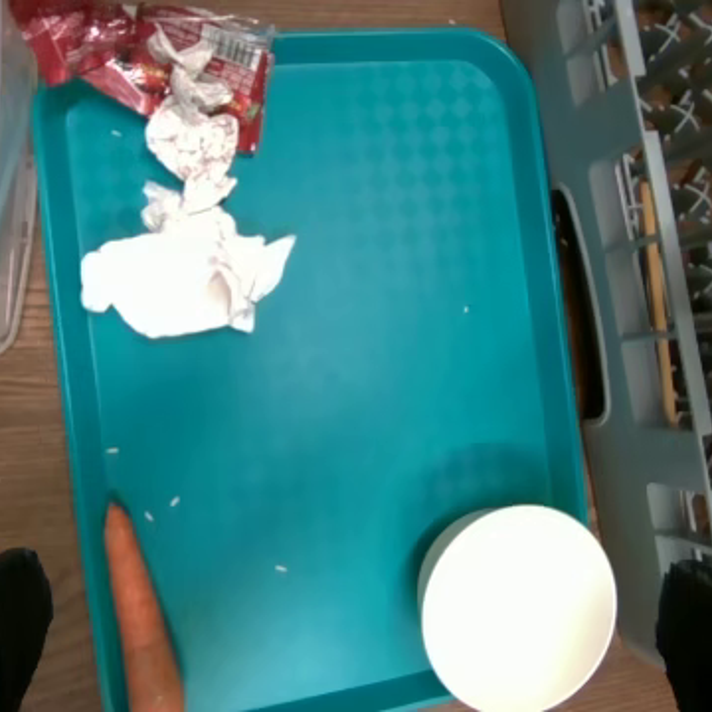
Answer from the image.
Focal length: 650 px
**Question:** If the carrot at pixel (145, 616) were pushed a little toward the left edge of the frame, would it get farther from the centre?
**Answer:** yes

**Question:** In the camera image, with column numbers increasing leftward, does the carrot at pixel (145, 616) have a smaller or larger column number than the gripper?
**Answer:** larger

